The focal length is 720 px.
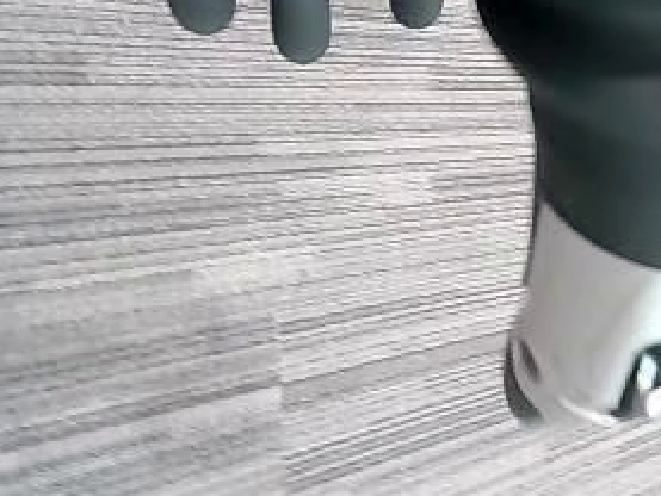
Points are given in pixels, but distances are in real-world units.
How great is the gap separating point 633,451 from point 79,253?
70.3 centimetres

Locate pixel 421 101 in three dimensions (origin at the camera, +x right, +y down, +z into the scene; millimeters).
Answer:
(92, -151, 721)

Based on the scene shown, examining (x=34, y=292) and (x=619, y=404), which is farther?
(x=34, y=292)

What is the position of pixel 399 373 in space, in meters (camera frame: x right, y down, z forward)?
(0.071, 0.123, 0.737)

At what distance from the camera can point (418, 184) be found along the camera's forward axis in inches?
28.67

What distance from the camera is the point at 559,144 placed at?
0.073 metres

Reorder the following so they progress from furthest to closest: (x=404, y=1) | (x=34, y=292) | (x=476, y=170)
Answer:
(x=476, y=170) → (x=34, y=292) → (x=404, y=1)

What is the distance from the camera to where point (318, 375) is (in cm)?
69.8

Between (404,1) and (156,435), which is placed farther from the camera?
(156,435)

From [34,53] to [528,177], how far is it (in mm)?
502

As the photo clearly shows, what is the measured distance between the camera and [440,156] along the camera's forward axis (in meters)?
0.737

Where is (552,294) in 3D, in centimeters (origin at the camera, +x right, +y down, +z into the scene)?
(2.9, 0.6, 9.3)

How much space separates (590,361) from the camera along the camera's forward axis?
0.094 metres

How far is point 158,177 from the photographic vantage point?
616mm

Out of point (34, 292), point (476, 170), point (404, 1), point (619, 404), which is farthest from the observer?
point (476, 170)

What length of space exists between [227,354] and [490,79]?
1.283 ft

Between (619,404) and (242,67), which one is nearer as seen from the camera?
(619,404)

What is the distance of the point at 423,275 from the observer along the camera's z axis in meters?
0.741

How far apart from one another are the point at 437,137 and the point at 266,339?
0.265 m

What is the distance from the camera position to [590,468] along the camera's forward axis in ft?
2.865

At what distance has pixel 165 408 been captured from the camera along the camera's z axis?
63.8cm

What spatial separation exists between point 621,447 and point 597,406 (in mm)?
883

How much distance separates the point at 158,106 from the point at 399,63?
239 mm
